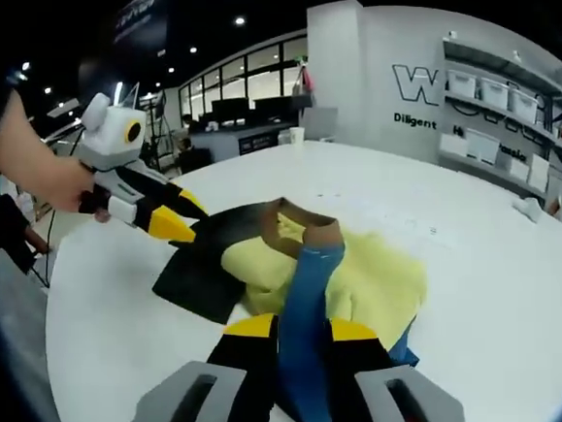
In this image, the depth of the garment at 363,282 is roughly 155 millimeters.
As for pixel 209,162 and pixel 414,361, the farther away is pixel 209,162.
The camera's distance to pixel 429,283 comes out to 184 millimeters.
From the viewpoint of this photo, pixel 188,254 is 241 millimeters away.
Looking through the camera, pixel 247,103 is about 2733 millimeters away.
The actual distance between pixel 247,103 and the garment at 363,282 is close to 3125 millimeters.
